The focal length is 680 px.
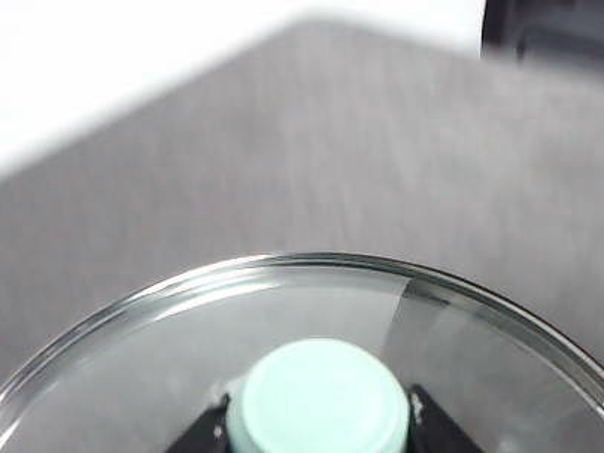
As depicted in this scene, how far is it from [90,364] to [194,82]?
60.5 centimetres

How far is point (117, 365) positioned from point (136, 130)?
1.694 feet

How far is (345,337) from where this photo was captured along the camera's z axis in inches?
7.17

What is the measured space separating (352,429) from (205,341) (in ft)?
0.28

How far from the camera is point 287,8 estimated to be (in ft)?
2.82

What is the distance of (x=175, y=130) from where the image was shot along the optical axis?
2.172 feet

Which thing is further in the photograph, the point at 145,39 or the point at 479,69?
the point at 479,69

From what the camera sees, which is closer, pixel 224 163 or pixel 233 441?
pixel 233 441

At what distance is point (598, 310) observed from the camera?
0.47m

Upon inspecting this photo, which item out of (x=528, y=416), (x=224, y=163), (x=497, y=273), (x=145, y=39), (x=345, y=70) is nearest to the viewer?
(x=528, y=416)

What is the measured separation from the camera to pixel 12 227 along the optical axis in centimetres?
53.9

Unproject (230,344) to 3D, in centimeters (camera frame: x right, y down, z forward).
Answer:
(-1.9, 3.2, 18.0)

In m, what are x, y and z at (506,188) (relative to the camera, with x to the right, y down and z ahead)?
(0.178, -0.033, 0.587)

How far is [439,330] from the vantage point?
18.4 cm

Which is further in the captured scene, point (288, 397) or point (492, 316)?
point (492, 316)

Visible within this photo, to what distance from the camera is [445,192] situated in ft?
1.91

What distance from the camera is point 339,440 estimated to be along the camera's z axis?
10.1 centimetres

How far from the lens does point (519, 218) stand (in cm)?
55.1

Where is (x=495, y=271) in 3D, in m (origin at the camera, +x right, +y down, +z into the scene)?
(0.145, 0.034, 0.501)

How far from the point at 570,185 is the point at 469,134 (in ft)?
0.38

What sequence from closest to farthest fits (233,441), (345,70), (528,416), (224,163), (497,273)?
(233,441) → (528,416) → (497,273) → (224,163) → (345,70)
